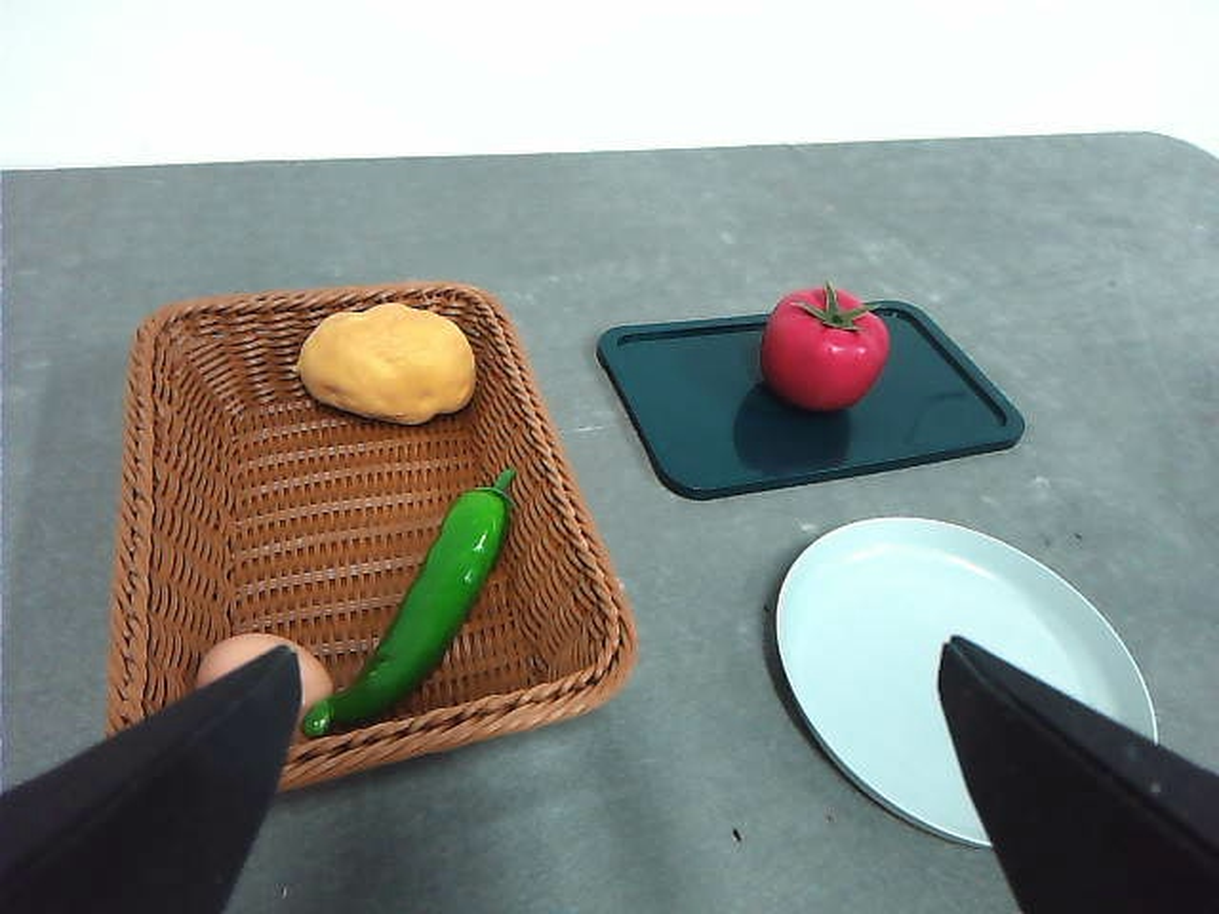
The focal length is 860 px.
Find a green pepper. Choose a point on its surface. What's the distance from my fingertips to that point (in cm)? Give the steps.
Where the fingertips would meet: pixel (630, 665), depth ≈ 12.3 cm
Green pepper: pixel (431, 604), depth ≈ 38.5 cm
Ahead = object depth - fingertip depth = 38.5 - 12.3 = 26.2 cm
Right of the fingertips ≈ -8.7 cm
Down from the fingertips ≈ 3.6 cm
Total distance = √(ahead² + right² + down²) = √(26.2² + (-8.7)² + 3.6²) = 27.8 cm
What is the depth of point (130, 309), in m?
0.565
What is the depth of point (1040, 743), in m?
0.095
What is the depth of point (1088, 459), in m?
0.587
